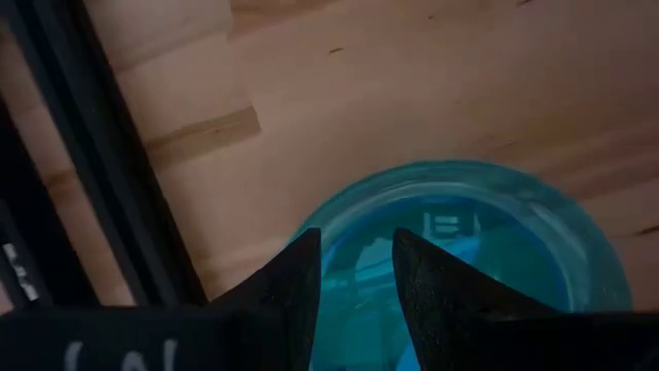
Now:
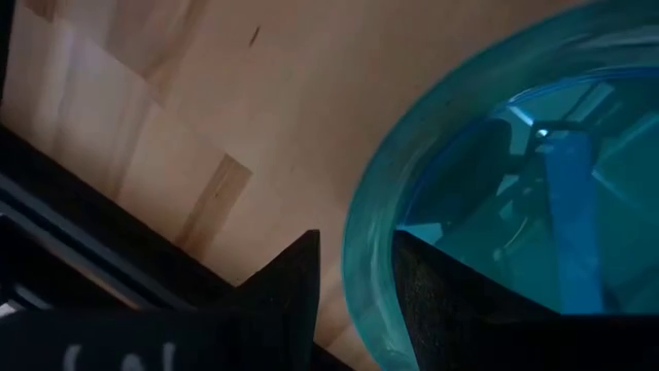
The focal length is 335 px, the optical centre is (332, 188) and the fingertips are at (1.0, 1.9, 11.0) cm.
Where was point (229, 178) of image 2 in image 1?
[239, 125]
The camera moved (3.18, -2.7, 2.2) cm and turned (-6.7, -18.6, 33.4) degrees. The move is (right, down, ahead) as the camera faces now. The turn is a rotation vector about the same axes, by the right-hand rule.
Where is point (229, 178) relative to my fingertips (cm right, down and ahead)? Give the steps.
In image 1: (239, 125)
Lens distortion: small
Without the rotation = (239, 125) rotated by (6.7, 18.6, -33.4) degrees = (314, 120)
Parallax in x = 314 − 229 = 85 px
Pixels from centre = 314 − 332 = -18 px
Depth = (focal length × move right − pixels from centre × move ahead) ÷ parallax = (335 × 3.18 − (-18) × 2.2) ÷ 85 = (1065.3 − (-39.6)) ÷ 85 = 1104.9 ÷ 85 = 13.0 cm
Right of the camera = (x − centre x) × depth ÷ focal length = (229 − 332) × 13.0 ÷ 335 = -4.0 cm
Down from the camera = (y − centre y) × depth ÷ focal length = (178 − 188) × 13.0 ÷ 335 = -0.4 cm
From the fingertips = (right, down, depth) − fingertips = (-4.0, -0.4, 13.0) − (1.0, 1.9, 11.0) = (-5.0, -2.3, 2.0) cm
Would the fingertips close on that exact spot? no
